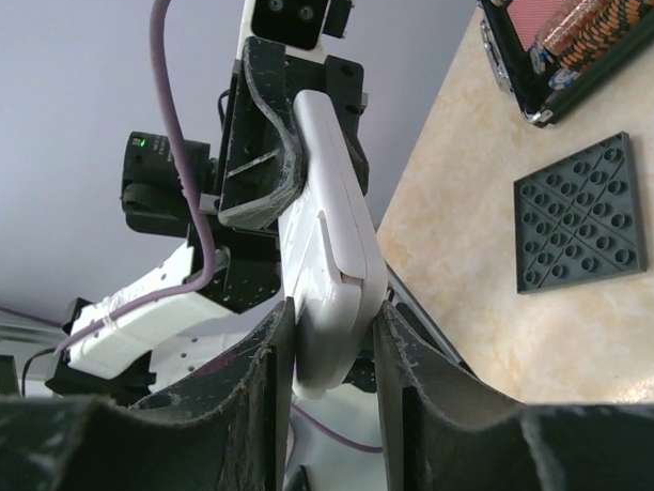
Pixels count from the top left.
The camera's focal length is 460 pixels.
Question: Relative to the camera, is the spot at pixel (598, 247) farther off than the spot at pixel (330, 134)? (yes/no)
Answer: yes

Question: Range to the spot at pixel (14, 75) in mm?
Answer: 594 mm

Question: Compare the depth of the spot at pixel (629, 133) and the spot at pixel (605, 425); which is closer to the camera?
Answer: the spot at pixel (605, 425)

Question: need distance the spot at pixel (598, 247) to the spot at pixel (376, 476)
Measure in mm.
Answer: 431 mm

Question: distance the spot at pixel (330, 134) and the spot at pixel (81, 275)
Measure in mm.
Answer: 698 mm

